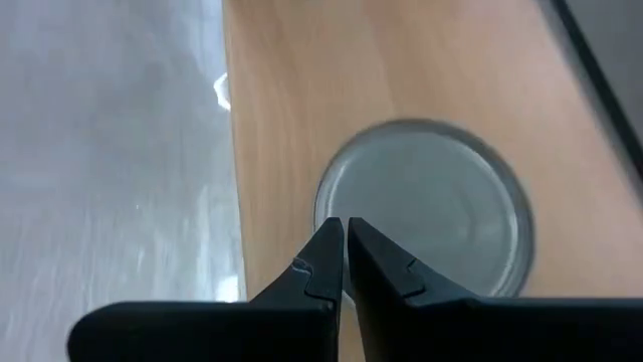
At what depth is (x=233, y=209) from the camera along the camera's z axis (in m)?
0.32

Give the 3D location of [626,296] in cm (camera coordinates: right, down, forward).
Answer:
(14.3, 5.4, 15.2)

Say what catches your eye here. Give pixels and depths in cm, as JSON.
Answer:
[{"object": "silver-lidded tin", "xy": [427, 217], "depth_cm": 13.9}]

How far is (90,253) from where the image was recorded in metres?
0.30

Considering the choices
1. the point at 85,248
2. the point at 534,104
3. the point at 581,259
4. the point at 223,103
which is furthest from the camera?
the point at 223,103

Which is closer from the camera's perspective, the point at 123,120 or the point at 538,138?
the point at 538,138

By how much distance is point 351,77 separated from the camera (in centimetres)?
19.2

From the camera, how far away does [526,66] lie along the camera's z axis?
7.71 inches

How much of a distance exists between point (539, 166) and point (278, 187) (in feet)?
0.45

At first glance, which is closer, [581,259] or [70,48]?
[581,259]

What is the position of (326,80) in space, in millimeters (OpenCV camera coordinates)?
(3, -58, 191)

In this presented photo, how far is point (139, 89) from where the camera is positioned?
363 millimetres

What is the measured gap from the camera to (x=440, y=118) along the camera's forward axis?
18.3 cm

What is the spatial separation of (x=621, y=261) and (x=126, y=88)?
1.445ft

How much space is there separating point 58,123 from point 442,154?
393mm

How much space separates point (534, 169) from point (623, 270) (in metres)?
0.06

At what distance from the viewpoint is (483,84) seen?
7.53 inches

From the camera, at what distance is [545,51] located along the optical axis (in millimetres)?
200
